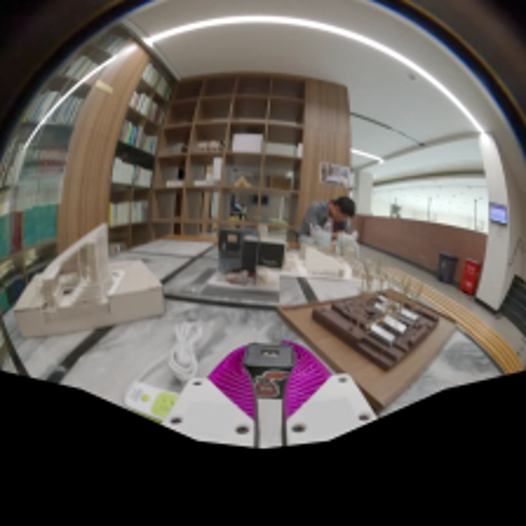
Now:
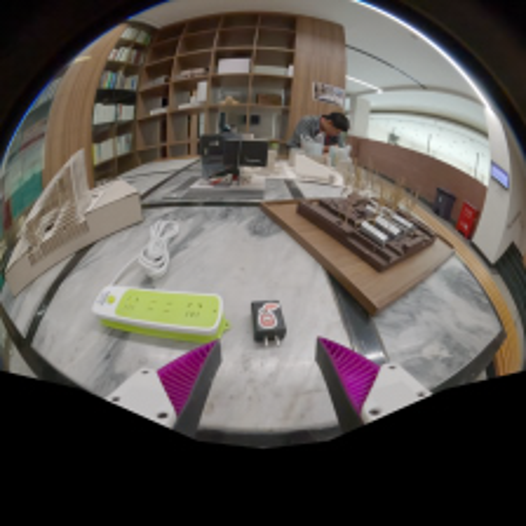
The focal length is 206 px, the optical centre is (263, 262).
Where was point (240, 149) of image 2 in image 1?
[258, 250]
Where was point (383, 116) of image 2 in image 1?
[385, 187]
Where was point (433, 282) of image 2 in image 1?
[435, 366]
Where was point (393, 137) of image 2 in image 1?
[395, 208]
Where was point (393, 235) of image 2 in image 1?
[399, 334]
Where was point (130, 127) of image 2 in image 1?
[146, 195]
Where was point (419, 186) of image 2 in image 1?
[422, 256]
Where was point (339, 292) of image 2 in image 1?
hidden
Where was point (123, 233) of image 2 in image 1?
[144, 324]
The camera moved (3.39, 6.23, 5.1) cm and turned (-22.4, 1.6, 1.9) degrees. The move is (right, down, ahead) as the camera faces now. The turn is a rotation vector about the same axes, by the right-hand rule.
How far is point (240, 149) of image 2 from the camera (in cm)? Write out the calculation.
Match in image 1: (258, 250)
Lens distortion: too large to triangulate
Depth by eye ≈ 62.8 cm
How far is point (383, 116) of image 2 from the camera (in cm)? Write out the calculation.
Match in image 1: (385, 187)
Lens distortion: too large to triangulate
Depth by eye ≈ 459.5 cm
